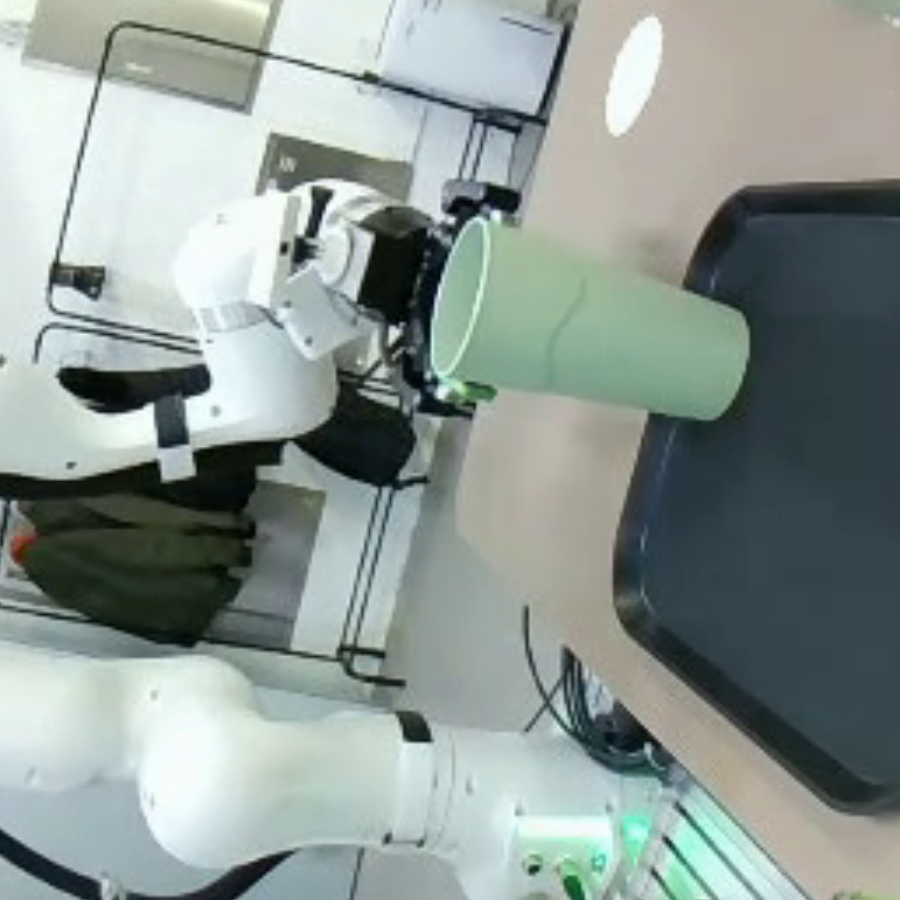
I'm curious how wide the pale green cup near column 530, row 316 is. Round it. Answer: My estimate is 0.07 meters.
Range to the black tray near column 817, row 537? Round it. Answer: Somewhere near 0.58 meters.
